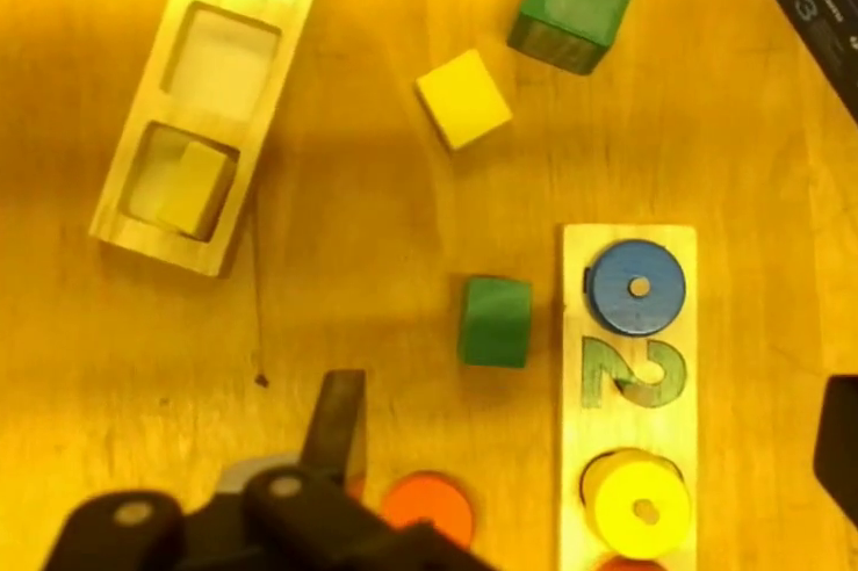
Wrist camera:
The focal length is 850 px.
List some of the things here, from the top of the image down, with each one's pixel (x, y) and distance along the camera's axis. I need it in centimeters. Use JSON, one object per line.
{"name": "yellow wooden block", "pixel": [461, 96], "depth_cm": 33.2}
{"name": "yellow wooden block", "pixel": [200, 183], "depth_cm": 32.3}
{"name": "blue wooden ring", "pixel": [611, 301], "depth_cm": 32.6}
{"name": "green wooden block", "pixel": [496, 319], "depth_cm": 32.1}
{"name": "yellow wooden cylinder", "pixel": [636, 501], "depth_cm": 32.3}

